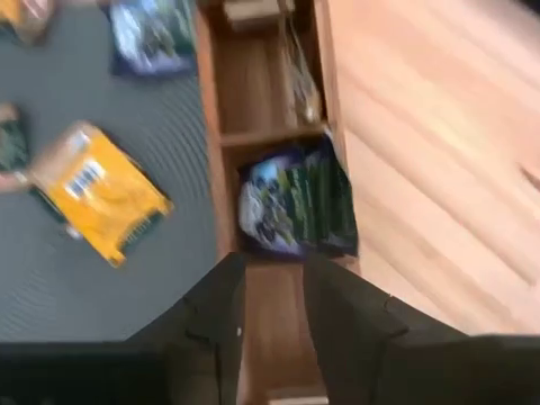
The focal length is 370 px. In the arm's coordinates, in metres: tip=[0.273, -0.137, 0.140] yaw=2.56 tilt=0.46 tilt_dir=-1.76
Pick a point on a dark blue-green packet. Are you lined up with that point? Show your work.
Dark blue-green packet: at (297, 206)
Going straight down, the gripper lands at: (292, 248)
Offset right in the image ≈ 0.003 m
Offset up in the image ≈ 0.023 m
Image right, in the arm's axes = (cos(yaw), sin(yaw)) = (cos(2.56), sin(2.56)) = (-0.836, 0.549)
Image up, in the arm's axes = (-sin(yaw), cos(yaw)) = (-0.549, -0.836)
Move = offset right × image right + offset up × image up = 0.003 × (-0.836, 0.549) + 0.023 × (-0.549, -0.836) = (-0.015, -0.018) m
Goal = tip + move = (0.273, -0.137) + (-0.015, -0.018) = (0.258, -0.155) m
Distance to move = √((-0.015)² + (-0.018)²) = 0.023 m
Lined up (within 0.02 m)? 0.023 ≥ 0.02, so no
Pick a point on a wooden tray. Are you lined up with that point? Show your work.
Wooden tray: at (277, 295)
Going straight down, the gripper lands at: (292, 248)
Offset right in the image ≈ -0.011 m
Offset up in the image ≈ -0.031 m
Image right, in the arm's axes = (cos(yaw), sin(yaw)) = (cos(2.56), sin(2.56)) = (-0.836, 0.549)
Image up, in the arm's axes = (-sin(yaw), cos(yaw)) = (-0.549, -0.836)
Move = offset right × image right + offset up × image up = -0.011 × (-0.836, 0.549) + (-0.031) × (-0.549, -0.836) = (0.026, 0.020) m
Goal = tip + move = (0.273, -0.137) + (0.026, 0.020) = (0.299, -0.117) m
Distance to move = √(0.026² + 0.020²) = 0.033 m
Lined up (within 0.02 m)? 0.033 ≥ 0.02, so no
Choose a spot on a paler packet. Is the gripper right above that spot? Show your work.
Paler packet: at (303, 84)
Going straight down, the gripper lands at: (292, 248)
Offset right in the image ≈ 0.006 m
Offset up in the image ≈ 0.100 m
Image right, in the arm's axes = (cos(yaw), sin(yaw)) = (cos(2.56), sin(2.56)) = (-0.836, 0.549)
Image up, in the arm's axes = (-sin(yaw), cos(yaw)) = (-0.549, -0.836)
Move = offset right × image right + offset up × image up = 0.006 × (-0.836, 0.549) + 0.100 × (-0.549, -0.836) = (-0.060, -0.080) m
Goal = tip + move = (0.273, -0.137) + (-0.060, -0.080) = (0.213, -0.217) m
Distance to move = √((-0.060)² + (-0.080)²) = 0.100 m
Lined up (within 0.02 m)? 0.100 ≥ 0.02, so no
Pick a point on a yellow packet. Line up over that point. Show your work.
Yellow packet: at (99, 191)
Going straight down, the gripper lands at: (292, 248)
Offset right in the image ≈ -0.140 m
Offset up in the image ≈ 0.036 m
Image right, in the arm's axes = (cos(yaw), sin(yaw)) = (cos(2.56), sin(2.56)) = (-0.836, 0.549)
Image up, in the arm's axes = (-sin(yaw), cos(yaw)) = (-0.549, -0.836)
Move = offset right × image right + offset up × image up = -0.140 × (-0.836, 0.549) + 0.036 × (-0.549, -0.836) = (0.097, -0.107) m
Goal = tip + move = (0.273, -0.137) + (0.097, -0.107) = (0.370, -0.244) m
Distance to move = √(0.097² + (-0.107)²) = 0.144 m
Already lined up (within 0.02 m)? 0.144 ≥ 0.02, so no
